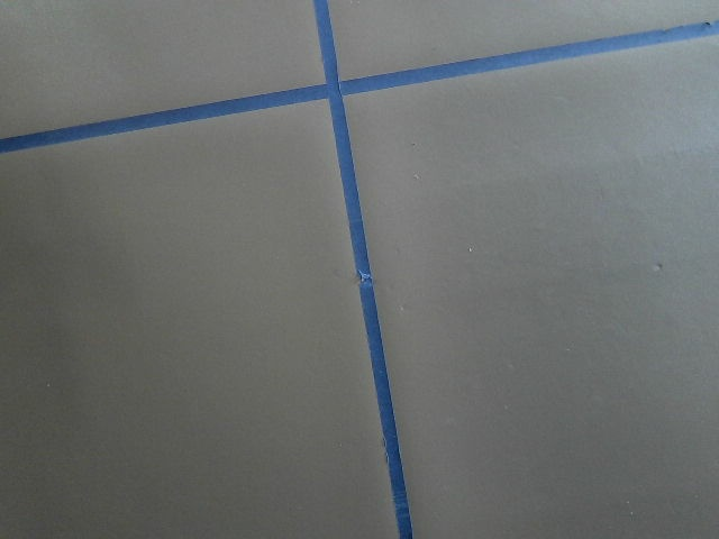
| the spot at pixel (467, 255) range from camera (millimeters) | 371 |
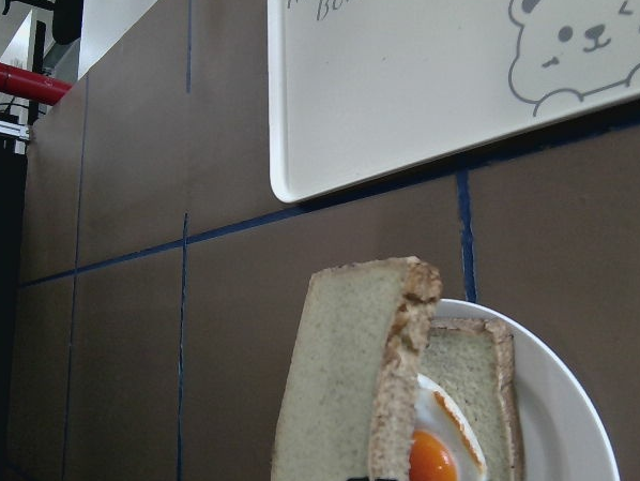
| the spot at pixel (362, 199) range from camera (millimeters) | 430 |
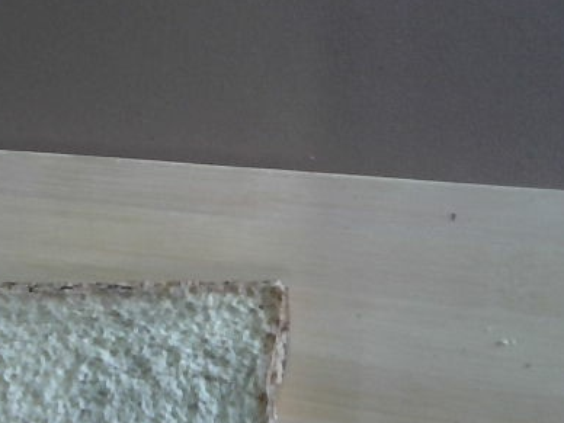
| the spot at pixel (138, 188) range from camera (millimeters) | 213 |
